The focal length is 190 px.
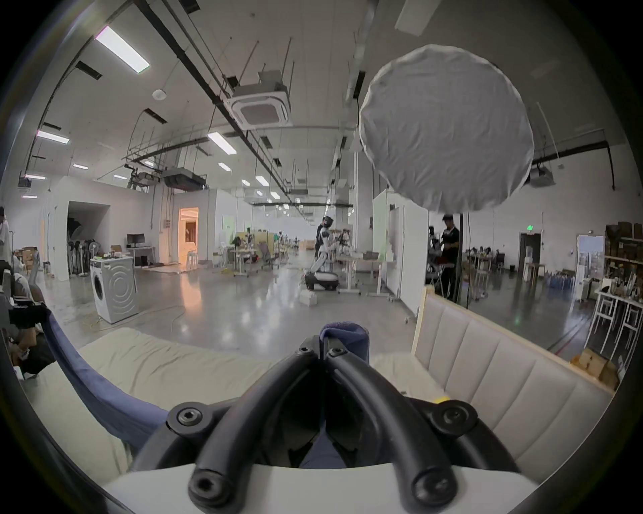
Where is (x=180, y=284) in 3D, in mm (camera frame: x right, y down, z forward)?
(-3399, 653, 3722)

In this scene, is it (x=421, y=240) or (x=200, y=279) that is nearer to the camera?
(x=421, y=240)

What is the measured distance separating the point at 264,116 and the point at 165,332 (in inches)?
140.02

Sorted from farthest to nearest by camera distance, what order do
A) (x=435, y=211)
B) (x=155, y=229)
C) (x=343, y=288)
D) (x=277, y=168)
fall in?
(x=277, y=168) → (x=155, y=229) → (x=343, y=288) → (x=435, y=211)

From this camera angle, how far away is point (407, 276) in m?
2.855

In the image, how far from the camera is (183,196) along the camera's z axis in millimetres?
5845

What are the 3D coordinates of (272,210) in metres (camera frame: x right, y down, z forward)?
(-1.892, -1.760, 6.949)

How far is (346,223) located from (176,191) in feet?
22.961

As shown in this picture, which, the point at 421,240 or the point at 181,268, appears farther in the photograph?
the point at 181,268

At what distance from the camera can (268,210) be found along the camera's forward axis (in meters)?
6.928

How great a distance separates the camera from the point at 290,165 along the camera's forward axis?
24.373 feet

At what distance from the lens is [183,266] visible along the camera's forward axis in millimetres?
5454

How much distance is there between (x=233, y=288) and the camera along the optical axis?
12.645 ft

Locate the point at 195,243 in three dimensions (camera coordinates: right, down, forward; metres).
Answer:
(-4.789, -0.508, 6.199)

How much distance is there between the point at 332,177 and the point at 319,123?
2.411 metres

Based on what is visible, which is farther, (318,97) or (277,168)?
(277,168)

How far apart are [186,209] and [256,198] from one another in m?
2.888

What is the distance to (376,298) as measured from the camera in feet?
11.221

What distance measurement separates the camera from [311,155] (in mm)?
7015

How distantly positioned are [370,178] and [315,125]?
258.7cm

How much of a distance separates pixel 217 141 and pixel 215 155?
3.374 m

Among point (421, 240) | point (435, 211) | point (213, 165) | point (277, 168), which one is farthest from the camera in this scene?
point (277, 168)

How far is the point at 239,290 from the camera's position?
3703 millimetres
